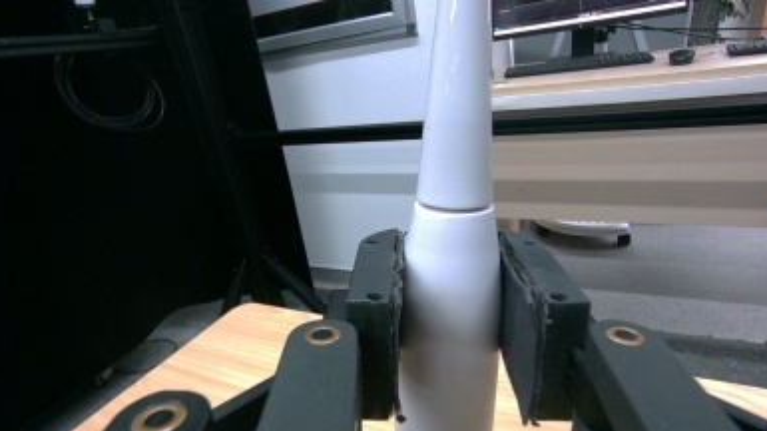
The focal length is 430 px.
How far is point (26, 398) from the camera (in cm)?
112.6
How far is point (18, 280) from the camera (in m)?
1.076
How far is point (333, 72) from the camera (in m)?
1.420
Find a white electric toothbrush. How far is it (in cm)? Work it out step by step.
Pixel: (453, 294)
Opposite edges: (408, 238), (497, 241)
Span in the image = √((497 − 408)² + (241 − 238)²) = 89 px
Real span ≈ 1.9 cm
Distance from the camera = focal length × real span / span in the image = 430 × 1.9 / 89 = 9.2 cm
